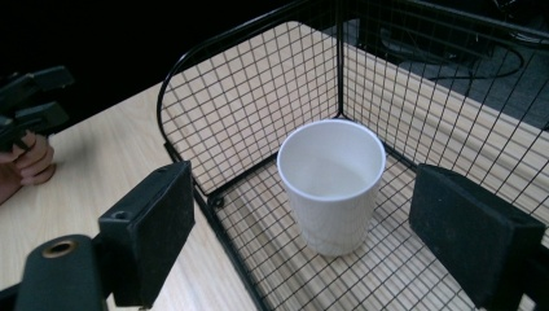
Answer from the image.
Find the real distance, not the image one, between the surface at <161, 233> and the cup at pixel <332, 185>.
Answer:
20.2 cm.
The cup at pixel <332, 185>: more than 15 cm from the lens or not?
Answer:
Yes.
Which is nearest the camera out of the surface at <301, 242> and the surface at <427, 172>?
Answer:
The surface at <427, 172>.
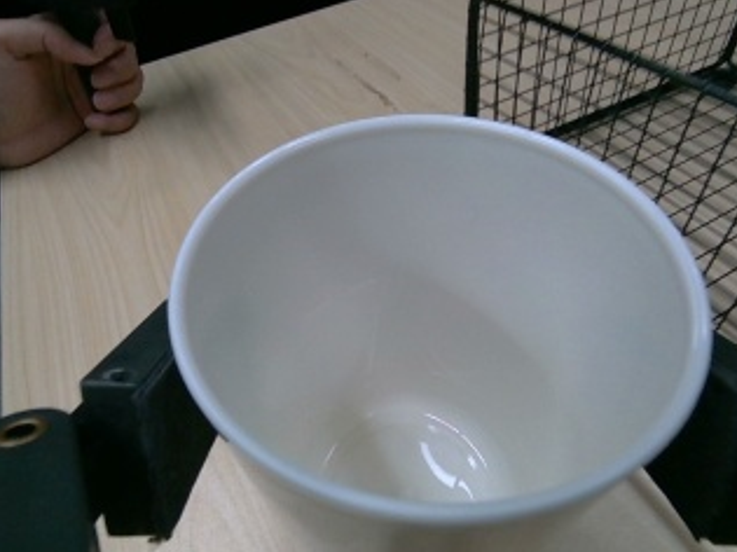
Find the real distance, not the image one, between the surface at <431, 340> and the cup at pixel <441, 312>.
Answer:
1.0 cm.
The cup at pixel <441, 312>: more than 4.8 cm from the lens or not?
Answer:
Yes.
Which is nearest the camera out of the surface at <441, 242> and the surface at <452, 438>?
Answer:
The surface at <441, 242>.
